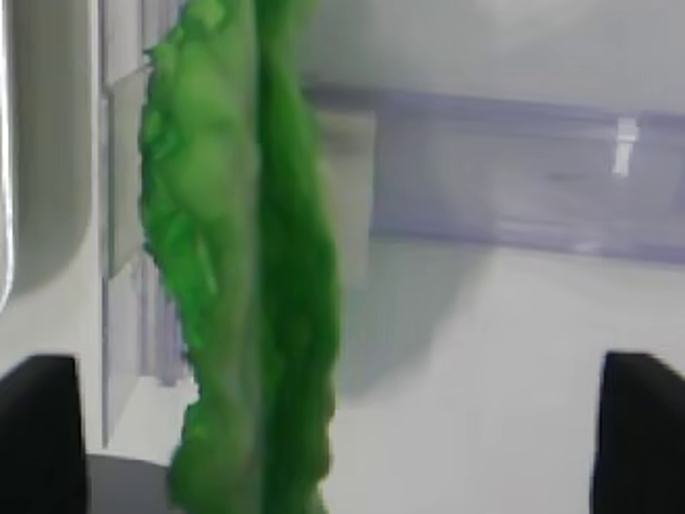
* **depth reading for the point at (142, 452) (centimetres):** 26.0
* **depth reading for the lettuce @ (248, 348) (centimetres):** 11.9
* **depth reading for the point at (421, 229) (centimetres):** 22.9
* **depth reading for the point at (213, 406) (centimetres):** 11.1
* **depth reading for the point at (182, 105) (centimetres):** 11.3
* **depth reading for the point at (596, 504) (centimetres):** 12.3
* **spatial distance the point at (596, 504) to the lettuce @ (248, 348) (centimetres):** 4.5
